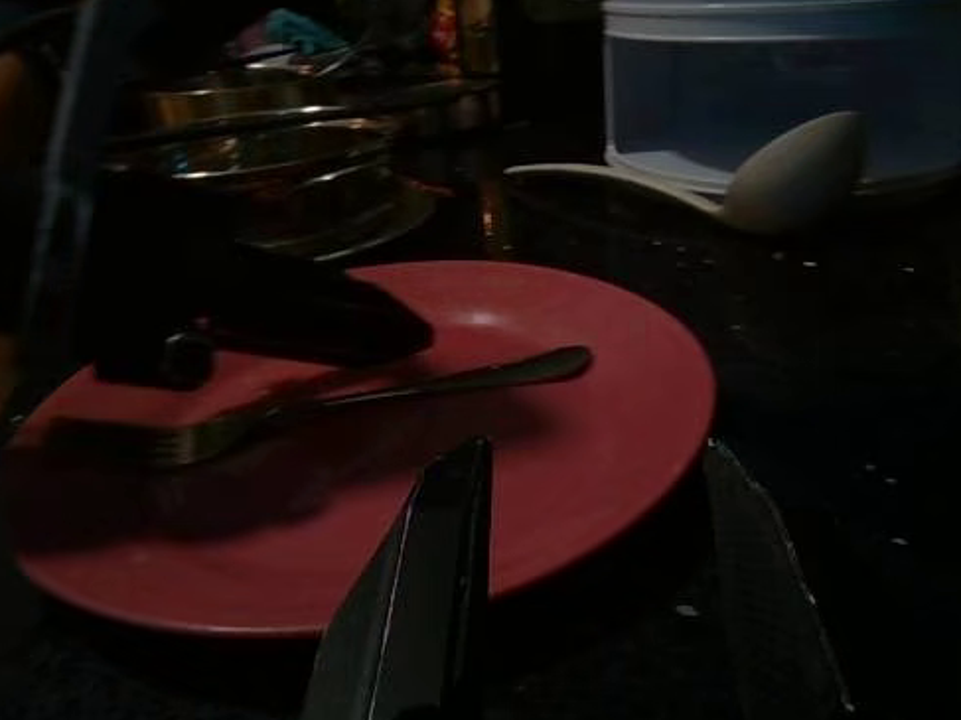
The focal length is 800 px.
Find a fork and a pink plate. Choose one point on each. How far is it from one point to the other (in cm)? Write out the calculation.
Fork: at (164, 448), depth ≈ 26.0 cm
Pink plate: at (247, 543), depth ≈ 21.9 cm
Offset in the image plane ≈ 4.6 cm
Depth offset = 26.0 − 21.9 = 4.1 cm
Straight-line distance = √(offset in the image plane² + depth offset²) = √(4.6² + 4.1²) = 6.2 cm
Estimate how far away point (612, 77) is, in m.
0.531
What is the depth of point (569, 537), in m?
0.195
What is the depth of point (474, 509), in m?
0.089
